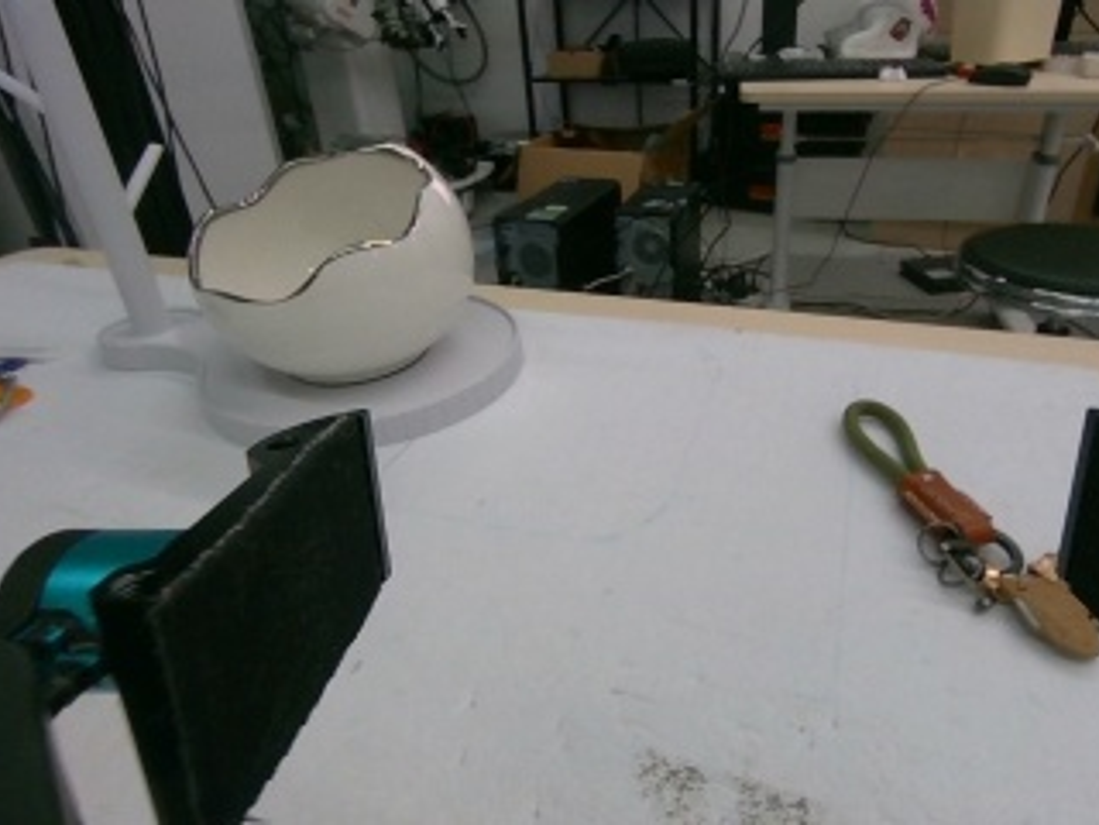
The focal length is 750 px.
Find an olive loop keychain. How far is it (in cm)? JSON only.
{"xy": [973, 555], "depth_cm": 26.4}
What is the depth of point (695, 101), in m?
2.839
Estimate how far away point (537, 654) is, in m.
0.241
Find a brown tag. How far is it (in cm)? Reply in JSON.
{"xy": [1052, 613], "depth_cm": 24.1}
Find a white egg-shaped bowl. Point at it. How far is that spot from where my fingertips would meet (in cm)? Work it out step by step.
Where the fingertips would meet: at (701, 455), depth ≈ 11.2 cm
White egg-shaped bowl: at (331, 266), depth ≈ 31.8 cm
Ahead = object depth − fingertip depth = 31.8 − 11.2 = 20.6 cm
Right of the fingertips ≈ -14.1 cm
Down from the fingertips ≈ -6.8 cm
Distance = √(ahead² + right² + down²) = √(20.6² + (-14.1)² + (-6.8)²) = 25.9 cm
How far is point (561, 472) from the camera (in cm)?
32.7
